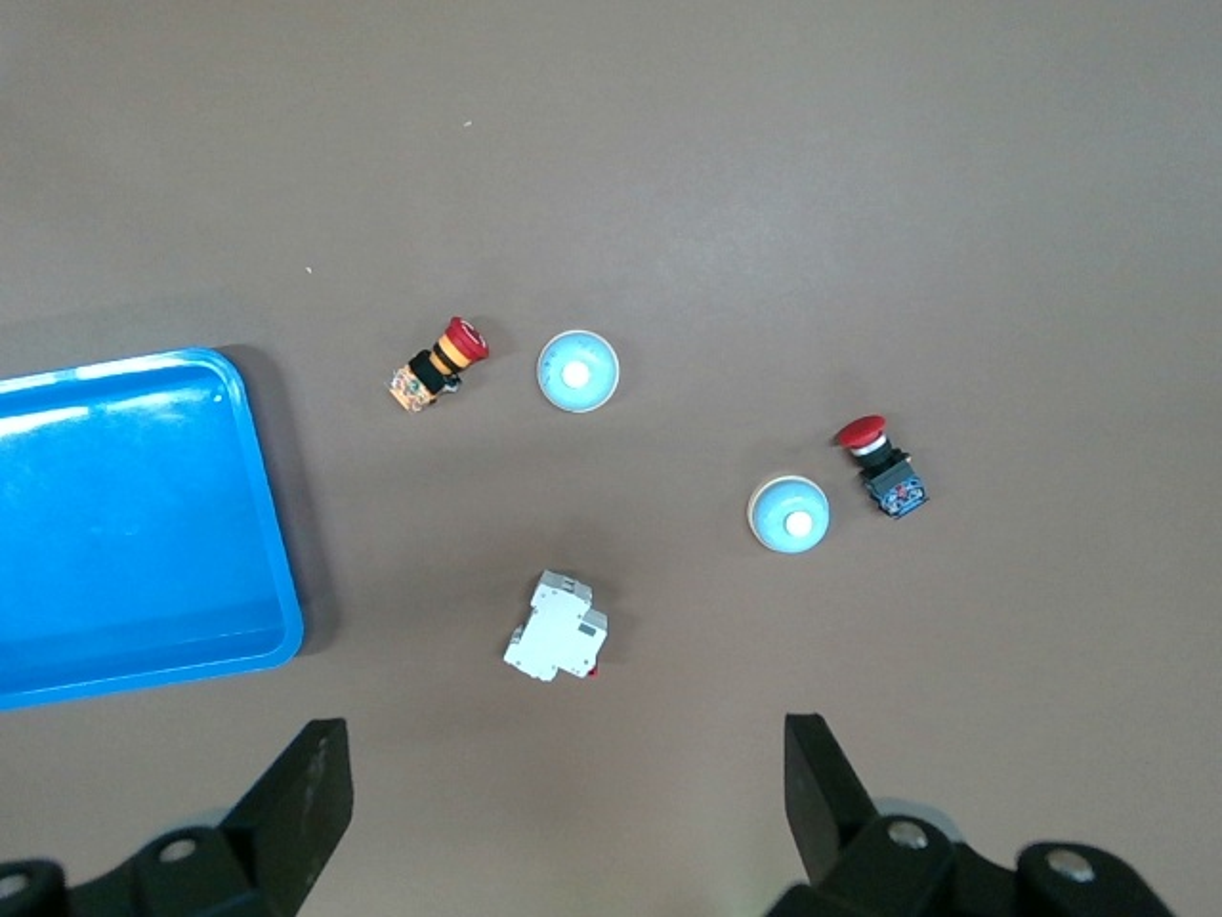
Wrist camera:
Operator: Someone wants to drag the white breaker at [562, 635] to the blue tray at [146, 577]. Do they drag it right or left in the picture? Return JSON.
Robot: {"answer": "left"}
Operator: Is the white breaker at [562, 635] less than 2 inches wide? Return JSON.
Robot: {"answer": false}
